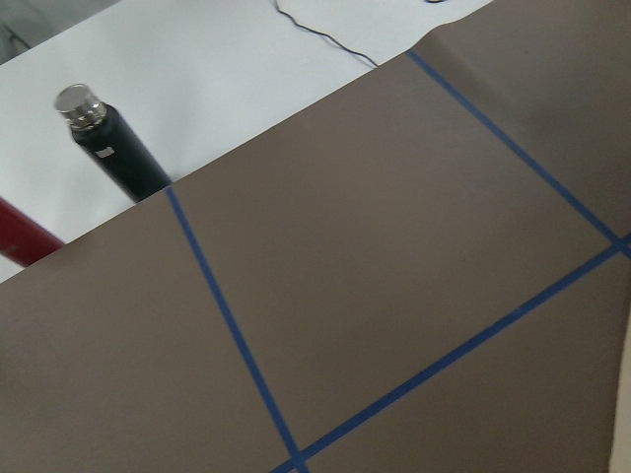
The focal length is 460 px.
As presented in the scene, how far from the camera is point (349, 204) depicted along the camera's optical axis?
511 millimetres

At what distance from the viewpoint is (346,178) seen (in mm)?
527

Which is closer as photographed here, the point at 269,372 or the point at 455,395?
the point at 455,395

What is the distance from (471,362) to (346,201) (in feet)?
0.69

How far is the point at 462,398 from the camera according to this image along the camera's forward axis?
1.322 feet

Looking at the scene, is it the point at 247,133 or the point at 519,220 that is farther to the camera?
the point at 247,133

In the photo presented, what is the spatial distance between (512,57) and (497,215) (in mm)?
228

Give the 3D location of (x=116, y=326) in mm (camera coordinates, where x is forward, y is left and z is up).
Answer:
(496, 215, -95)

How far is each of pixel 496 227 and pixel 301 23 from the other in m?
0.55

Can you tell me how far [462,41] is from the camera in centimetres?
59.4

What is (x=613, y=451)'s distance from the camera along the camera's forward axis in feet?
1.21

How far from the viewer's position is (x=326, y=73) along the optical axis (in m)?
0.75

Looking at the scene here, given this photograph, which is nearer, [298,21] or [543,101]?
[543,101]

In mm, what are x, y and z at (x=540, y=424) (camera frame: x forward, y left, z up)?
(384, -189, -155)

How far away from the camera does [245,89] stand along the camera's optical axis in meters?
0.76

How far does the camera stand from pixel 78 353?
0.49 metres

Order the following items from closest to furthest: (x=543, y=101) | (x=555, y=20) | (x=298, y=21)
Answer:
(x=543, y=101)
(x=555, y=20)
(x=298, y=21)

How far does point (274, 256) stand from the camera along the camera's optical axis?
49.8cm

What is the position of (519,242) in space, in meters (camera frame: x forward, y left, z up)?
(0.460, -0.204, -0.004)

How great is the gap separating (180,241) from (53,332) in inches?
6.63

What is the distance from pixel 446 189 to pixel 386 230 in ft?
0.26

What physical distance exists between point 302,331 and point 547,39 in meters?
0.47

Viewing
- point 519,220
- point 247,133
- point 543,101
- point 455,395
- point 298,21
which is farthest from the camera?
point 298,21
